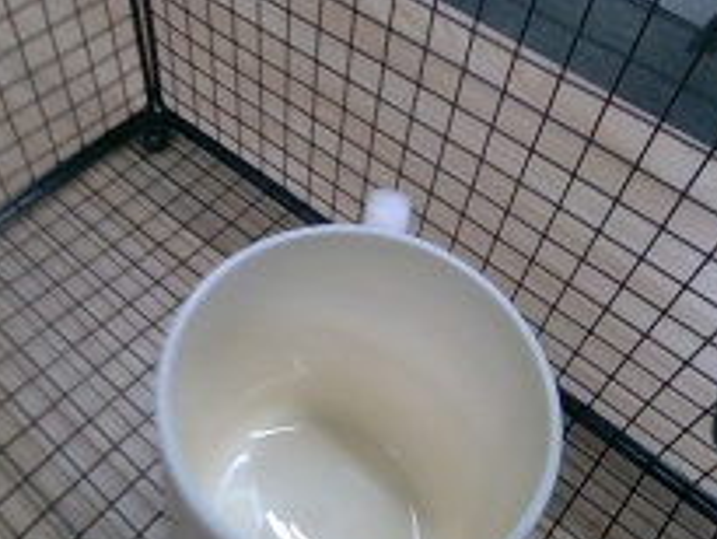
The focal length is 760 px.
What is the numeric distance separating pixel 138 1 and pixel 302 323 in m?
0.16

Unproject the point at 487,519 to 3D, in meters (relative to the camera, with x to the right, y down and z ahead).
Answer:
(0.029, 0.057, 0.178)

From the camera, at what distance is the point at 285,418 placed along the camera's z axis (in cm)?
23.4

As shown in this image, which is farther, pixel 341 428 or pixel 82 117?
pixel 82 117

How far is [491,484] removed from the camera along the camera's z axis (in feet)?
0.61

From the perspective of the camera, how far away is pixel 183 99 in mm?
340

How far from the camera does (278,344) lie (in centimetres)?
20.7

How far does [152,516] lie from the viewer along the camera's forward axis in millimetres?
231

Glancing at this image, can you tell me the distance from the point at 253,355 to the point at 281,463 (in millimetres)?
46

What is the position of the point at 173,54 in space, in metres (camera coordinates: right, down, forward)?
(-0.089, -0.104, 0.356)

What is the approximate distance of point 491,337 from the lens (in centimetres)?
17.8

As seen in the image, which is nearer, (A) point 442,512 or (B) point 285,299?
(B) point 285,299

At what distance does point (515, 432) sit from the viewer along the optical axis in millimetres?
174

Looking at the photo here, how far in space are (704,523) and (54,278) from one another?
0.24 metres

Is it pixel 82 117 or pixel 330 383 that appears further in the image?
pixel 82 117

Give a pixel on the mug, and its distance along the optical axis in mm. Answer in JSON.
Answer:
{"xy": [361, 425], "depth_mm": 235}

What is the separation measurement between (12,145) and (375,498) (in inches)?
8.44

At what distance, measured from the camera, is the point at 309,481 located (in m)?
0.23
